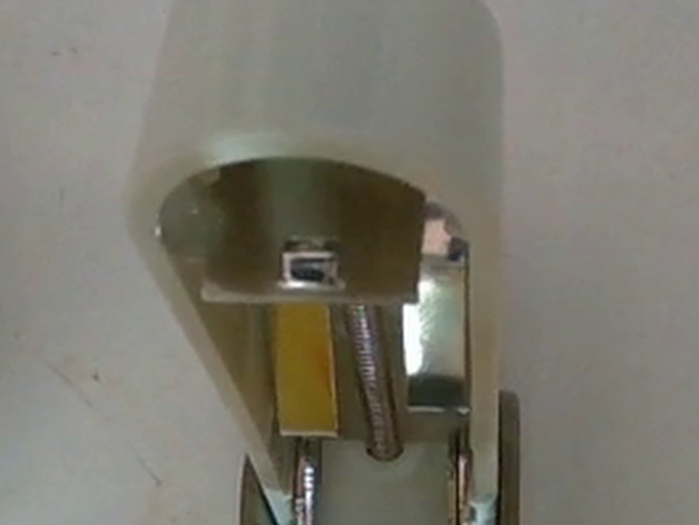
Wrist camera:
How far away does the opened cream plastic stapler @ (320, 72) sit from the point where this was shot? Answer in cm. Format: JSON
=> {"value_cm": 5.5}
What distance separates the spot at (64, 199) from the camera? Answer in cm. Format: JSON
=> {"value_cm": 12.9}
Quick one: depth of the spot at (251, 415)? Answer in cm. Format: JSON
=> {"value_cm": 8.2}
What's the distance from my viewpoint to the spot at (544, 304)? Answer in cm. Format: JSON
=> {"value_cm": 12.1}
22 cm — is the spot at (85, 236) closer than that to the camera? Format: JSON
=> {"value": true}
